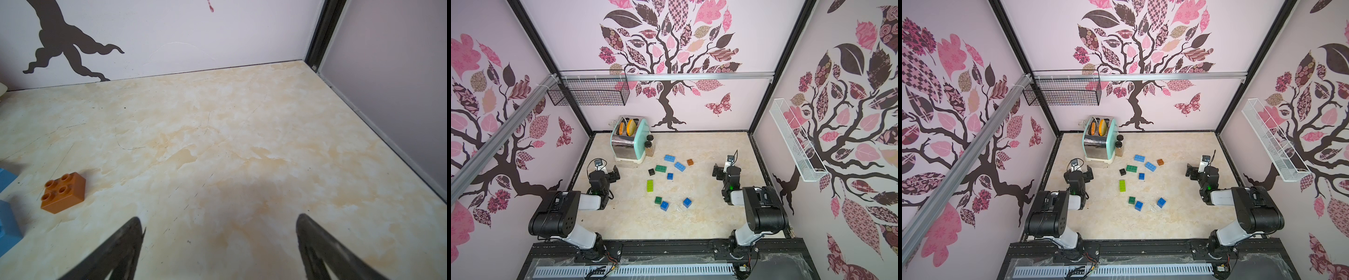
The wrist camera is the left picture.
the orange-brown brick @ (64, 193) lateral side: left
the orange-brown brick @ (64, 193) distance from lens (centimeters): 18
